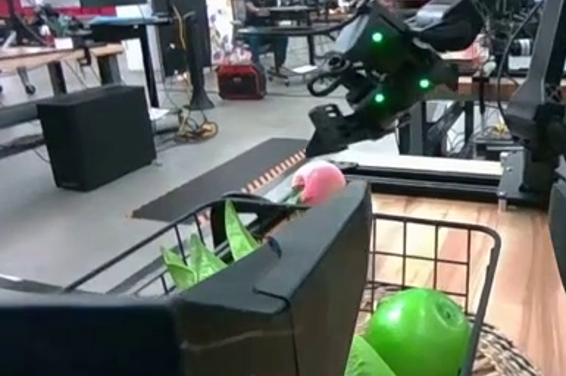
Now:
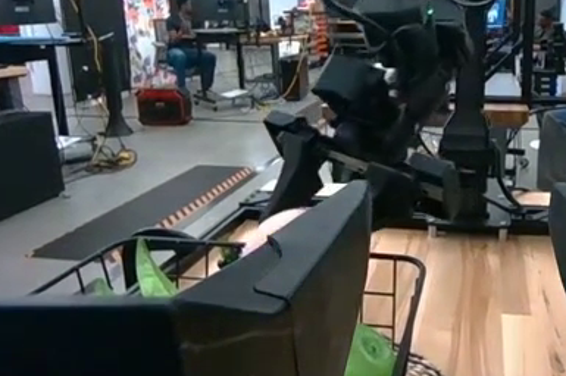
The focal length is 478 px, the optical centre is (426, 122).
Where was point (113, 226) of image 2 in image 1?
[201, 191]
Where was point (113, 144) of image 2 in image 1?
[197, 117]
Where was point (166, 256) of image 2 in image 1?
[250, 218]
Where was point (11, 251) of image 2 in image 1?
[115, 212]
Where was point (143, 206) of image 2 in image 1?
[225, 174]
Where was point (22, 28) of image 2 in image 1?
[118, 9]
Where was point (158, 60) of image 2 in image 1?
[235, 38]
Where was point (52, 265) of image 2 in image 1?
[148, 225]
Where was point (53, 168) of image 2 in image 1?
[147, 137]
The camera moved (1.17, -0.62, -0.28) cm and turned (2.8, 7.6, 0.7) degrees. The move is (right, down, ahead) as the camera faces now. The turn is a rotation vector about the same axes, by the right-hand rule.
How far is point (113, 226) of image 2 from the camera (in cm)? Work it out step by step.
Match in image 1: (201, 191)
Lens distortion: small
Without the rotation = (201, 191) rotated by (-2.8, -7.6, -0.7) degrees = (116, 225)
Shift in x = 116 − 113 = 3 px, too small to triangulate
Depth ≈ 273.0 cm
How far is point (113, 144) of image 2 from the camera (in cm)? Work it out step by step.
Match in image 1: (197, 117)
Lens distortion: small
Without the rotation = (197, 117) rotated by (-2.8, -7.6, -0.7) degrees = (113, 144)
Shift in x = 113 − 113 = 0 px, too small to triangulate
Depth ≈ 421.0 cm
